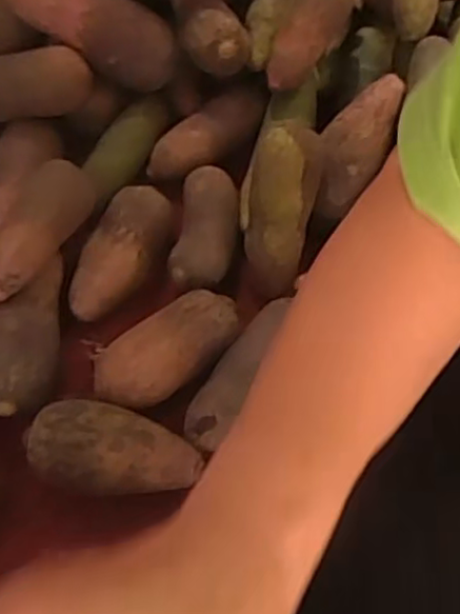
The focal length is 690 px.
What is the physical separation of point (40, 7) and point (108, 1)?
72 mm

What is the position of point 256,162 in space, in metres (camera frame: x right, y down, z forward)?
(0.026, -0.140, 0.671)

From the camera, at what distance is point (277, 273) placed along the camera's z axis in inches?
27.90

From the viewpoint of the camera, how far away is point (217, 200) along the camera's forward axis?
2.468ft

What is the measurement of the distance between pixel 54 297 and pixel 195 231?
15.7cm

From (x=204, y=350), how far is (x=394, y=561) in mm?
358

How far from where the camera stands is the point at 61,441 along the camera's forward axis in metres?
0.62

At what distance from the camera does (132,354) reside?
664mm

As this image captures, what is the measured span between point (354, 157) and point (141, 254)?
0.798 ft

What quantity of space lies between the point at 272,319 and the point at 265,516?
18.36 inches

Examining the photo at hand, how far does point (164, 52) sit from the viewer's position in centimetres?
78.4

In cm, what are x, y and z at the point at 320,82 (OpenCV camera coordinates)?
(11.0, -27.0, 83.0)

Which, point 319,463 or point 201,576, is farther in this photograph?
point 319,463

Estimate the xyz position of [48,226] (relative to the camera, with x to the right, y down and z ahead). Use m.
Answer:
(-0.177, -0.078, 0.686)

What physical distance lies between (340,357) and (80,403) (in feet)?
1.44

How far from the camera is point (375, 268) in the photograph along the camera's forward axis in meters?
0.28

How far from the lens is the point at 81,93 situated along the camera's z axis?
0.77 meters

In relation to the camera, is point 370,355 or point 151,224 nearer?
point 370,355

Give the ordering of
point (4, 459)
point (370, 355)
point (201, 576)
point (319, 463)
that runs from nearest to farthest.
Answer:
point (201, 576)
point (319, 463)
point (370, 355)
point (4, 459)

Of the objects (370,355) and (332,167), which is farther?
(332,167)

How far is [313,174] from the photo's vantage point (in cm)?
69.3

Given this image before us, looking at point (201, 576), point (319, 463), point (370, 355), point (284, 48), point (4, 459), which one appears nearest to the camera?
point (201, 576)

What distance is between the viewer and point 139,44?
76.6cm
